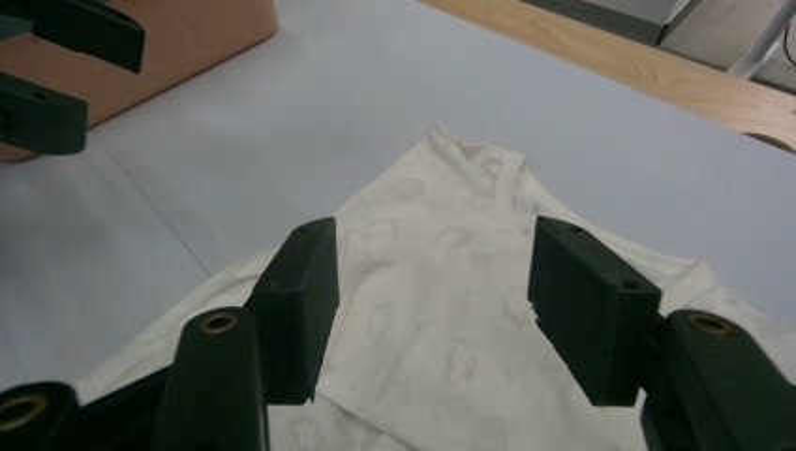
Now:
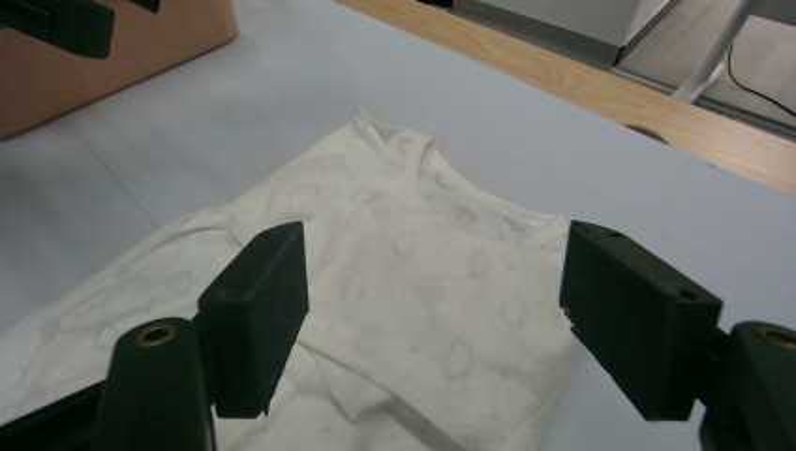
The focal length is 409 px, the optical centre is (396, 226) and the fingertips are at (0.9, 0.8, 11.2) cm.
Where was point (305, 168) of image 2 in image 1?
[379, 198]
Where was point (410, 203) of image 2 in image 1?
[511, 245]
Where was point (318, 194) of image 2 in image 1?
[398, 232]
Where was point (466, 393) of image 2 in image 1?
out of view
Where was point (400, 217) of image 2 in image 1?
[503, 264]
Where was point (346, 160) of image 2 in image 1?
[426, 187]
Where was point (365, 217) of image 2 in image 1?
[460, 264]
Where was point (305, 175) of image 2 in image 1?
[380, 207]
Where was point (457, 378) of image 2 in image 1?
out of view
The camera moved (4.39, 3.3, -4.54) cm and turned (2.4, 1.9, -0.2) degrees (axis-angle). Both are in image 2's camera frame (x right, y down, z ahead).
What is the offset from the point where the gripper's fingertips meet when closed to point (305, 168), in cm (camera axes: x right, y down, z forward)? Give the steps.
In image 1: (379, 198)
Lens distortion: small
Corrected for the turn = (379, 198) rotated by (-2.4, -1.9, 0.2) degrees = (366, 215)
Disparity in x = 366 - 305 = 61 px
Pixels from centre = 366 - 396 = -30 px
Depth = (focal length · move right - pixels from centre · move ahead) / disparity = (409 · 4.39 - (-30) · (-4.54)) / 61 = (1795.51 - 136.2) / 61 = 1659.31 / 61 = 27.2 cm
Right of the camera = (x - centre x) · depth / focal length = (305 - 396) · 27.2 / 409 = -6.1 cm
Down from the camera = (y - centre y) · depth / focal length = (168 - 226) · 27.2 / 409 = -3.9 cm
From the fingertips = (right, down, depth) - fingertips = (-6.1, -3.9, 27.2) - (0.9, 0.8, 11.2) = (-7.0, -4.7, 16.0) cm
Is that point where the fingertips would close? no
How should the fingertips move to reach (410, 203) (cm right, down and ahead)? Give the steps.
In image 1: (511, 245)
Lens distortion: small
Corrected for the turn = (511, 245) rotated by (-2.4, -1.9, 0.2) degrees = (497, 262)
Disparity in x = 497 - 410 = 87 px
Pixels from centre = 497 - 396 = 101 px
Depth = (focal length · move right - pixels from centre · move ahead) / disparity = (409 · 4.39 - 101 · (-4.54)) / 87 = (1795.51 - (-458.54)) / 87 = 2254.05 / 87 = 25.9 cm
Right of the camera = (x - centre x) · depth / focal length = (410 - 396) · 25.9 / 409 = 0.9 cm
Down from the camera = (y - centre y) · depth / focal length = (203 - 226) · 25.9 / 409 = -1.5 cm
From the fingertips = (right, down, depth) - fingertips = (0.9, -1.5, 25.9) - (0.9, 0.8, 11.2) = (0.0, -2.3, 14.7) cm
Is that point where the fingertips would close? no
